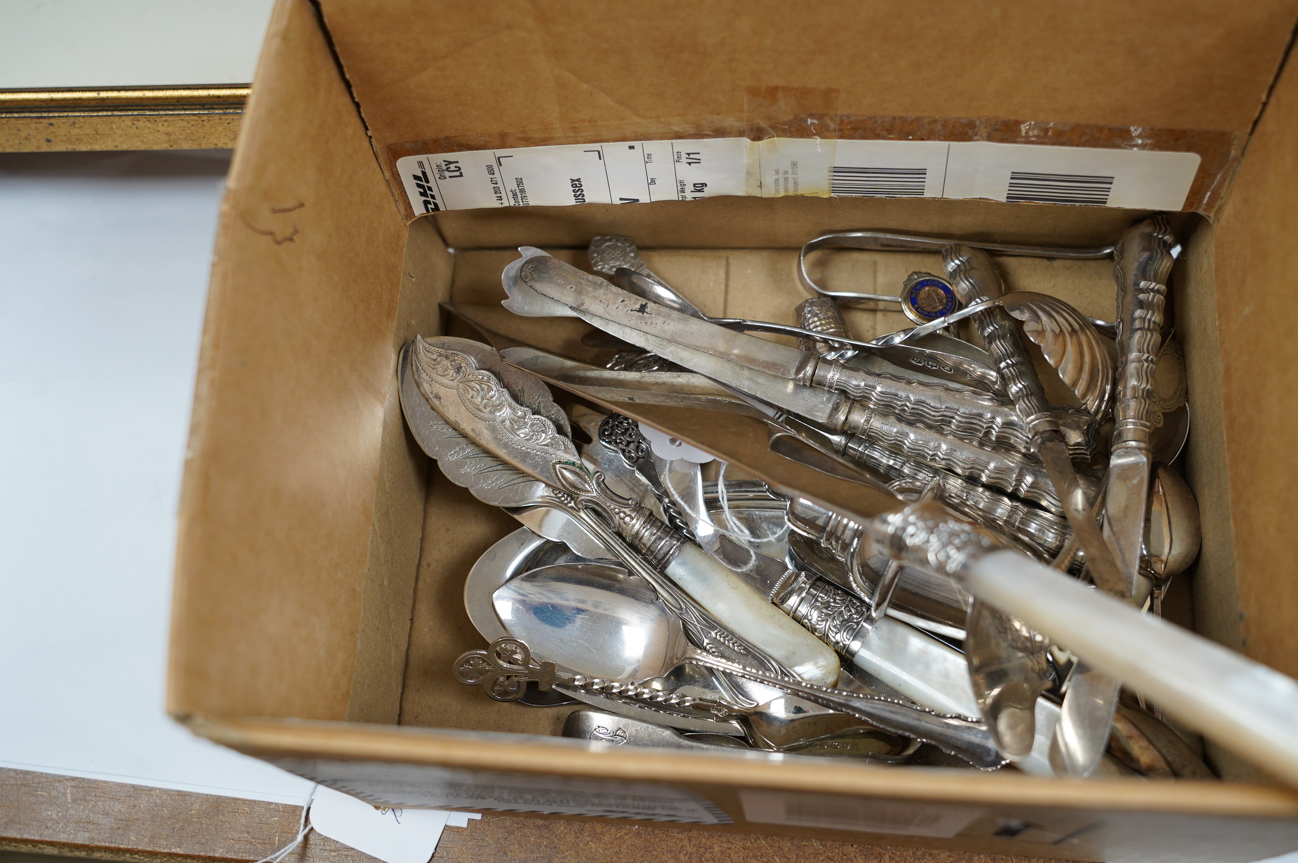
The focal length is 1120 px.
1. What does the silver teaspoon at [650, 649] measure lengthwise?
146 mm.
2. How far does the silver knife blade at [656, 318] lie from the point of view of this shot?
328 mm.
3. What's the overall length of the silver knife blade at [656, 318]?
91 mm.
